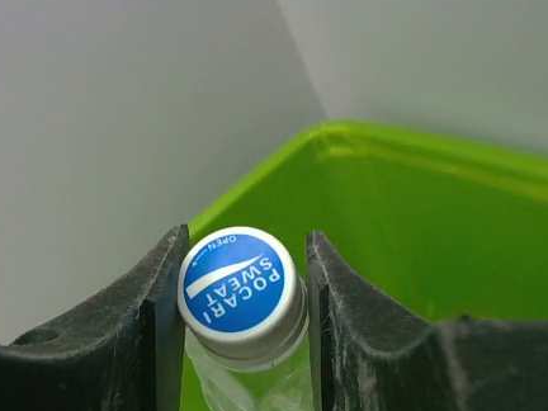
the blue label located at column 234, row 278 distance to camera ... 0.116m
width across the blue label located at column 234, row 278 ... 0.023m
